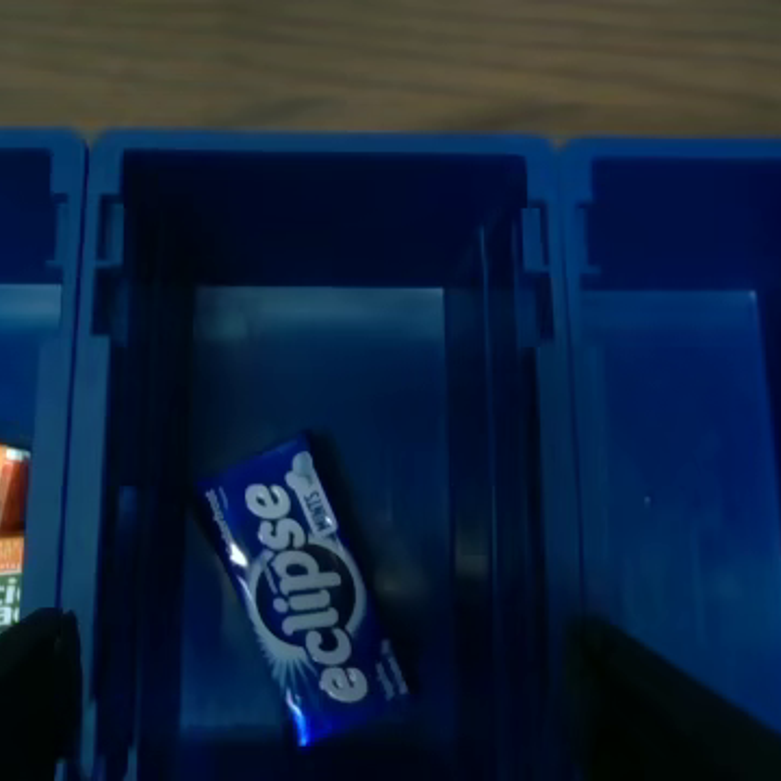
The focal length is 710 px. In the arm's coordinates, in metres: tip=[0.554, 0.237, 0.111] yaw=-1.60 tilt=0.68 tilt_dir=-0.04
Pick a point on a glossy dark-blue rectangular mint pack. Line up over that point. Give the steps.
Glossy dark-blue rectangular mint pack: at (267, 506)
Going straight down, the gripper lands at: (327, 575)
Gap right in the picture ≈ -0.017 m
Gap up in the picture ≈ 0.018 m
Picture right, in the arm's axes = (cos(yaw), sin(yaw)) = (cos(-1.60), sin(-1.60)) = (-0.029, -1.000)
Picture up, in the arm's axes = (-sin(yaw), cos(yaw)) = (1.000, -0.029)
Move = gap right · picture right + gap up · picture up = -0.017 · (-0.029, -1.000) + 0.018 · (1.000, -0.029) = (0.018, 0.016) m
Goal = tip + move = (0.554, 0.237) + (0.018, 0.016) = (0.572, 0.253) m
Distance to move = √(0.018² + 0.016²) = 0.024 m
Lined up before the move (within 0.02 m)? 0.024 ≥ 0.02, so no
